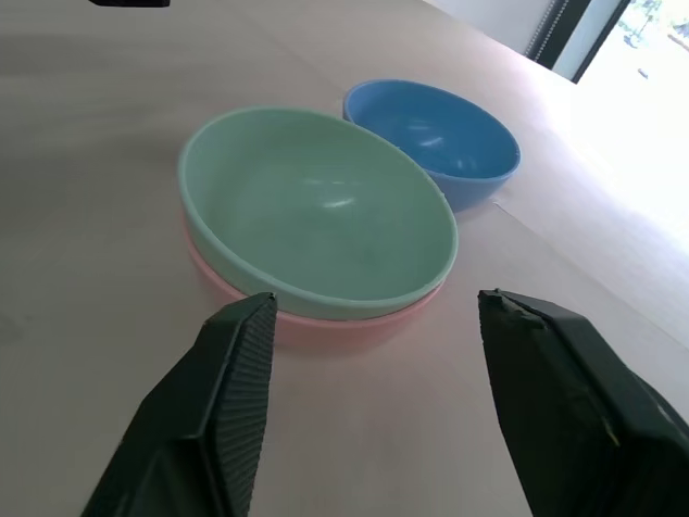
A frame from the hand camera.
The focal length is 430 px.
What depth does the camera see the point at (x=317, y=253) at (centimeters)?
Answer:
25.0 centimeters.
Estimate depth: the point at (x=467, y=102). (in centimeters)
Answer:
34.3 centimeters.
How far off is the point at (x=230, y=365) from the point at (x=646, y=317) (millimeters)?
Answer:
330 millimeters.
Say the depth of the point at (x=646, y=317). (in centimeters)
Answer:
30.2 centimeters.
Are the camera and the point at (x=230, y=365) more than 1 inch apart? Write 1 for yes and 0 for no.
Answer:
1
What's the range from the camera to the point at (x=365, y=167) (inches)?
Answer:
10.1 inches.
